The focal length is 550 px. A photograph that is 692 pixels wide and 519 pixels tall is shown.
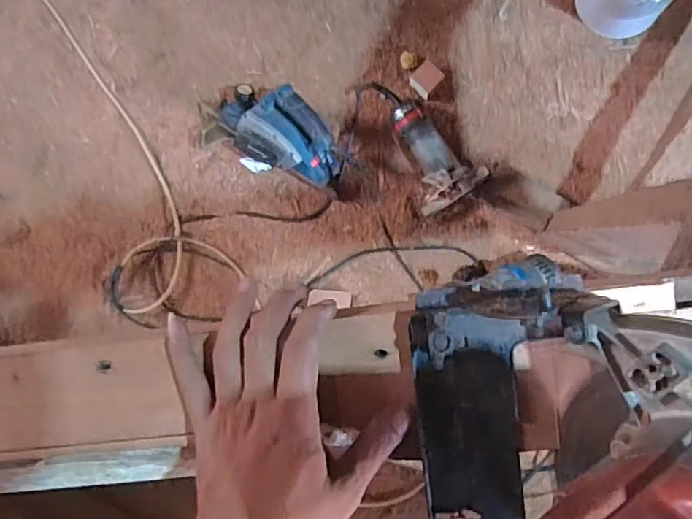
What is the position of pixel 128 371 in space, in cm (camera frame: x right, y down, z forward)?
(-15.0, 7.8, 39.5)

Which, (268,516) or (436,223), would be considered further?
(436,223)

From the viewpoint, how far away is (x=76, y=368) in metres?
0.396

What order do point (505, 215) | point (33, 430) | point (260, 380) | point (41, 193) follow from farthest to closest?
point (41, 193) → point (505, 215) → point (33, 430) → point (260, 380)

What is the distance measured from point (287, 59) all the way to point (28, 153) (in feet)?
1.963

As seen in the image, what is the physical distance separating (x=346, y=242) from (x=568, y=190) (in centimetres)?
47.4

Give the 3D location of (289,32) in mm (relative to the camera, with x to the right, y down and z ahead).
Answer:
(-118, -482, 1174)

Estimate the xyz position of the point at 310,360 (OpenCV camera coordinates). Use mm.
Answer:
(-21, 63, 347)

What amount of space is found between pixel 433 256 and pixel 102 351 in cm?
84.2

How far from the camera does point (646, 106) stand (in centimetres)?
109.2

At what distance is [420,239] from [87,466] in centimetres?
85.0

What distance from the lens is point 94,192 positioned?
1261 mm

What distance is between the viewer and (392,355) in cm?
36.6

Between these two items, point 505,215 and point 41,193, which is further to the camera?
point 41,193

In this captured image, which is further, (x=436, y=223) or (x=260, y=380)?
(x=436, y=223)

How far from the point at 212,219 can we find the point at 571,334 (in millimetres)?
1020

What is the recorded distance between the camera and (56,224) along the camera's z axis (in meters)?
1.250

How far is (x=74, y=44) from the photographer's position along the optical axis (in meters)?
1.195

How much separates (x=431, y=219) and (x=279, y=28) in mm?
518

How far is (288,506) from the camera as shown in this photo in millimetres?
323

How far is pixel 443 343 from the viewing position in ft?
1.091

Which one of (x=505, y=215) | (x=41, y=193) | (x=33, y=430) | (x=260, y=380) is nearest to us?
(x=260, y=380)

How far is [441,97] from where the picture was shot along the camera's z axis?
1.144m
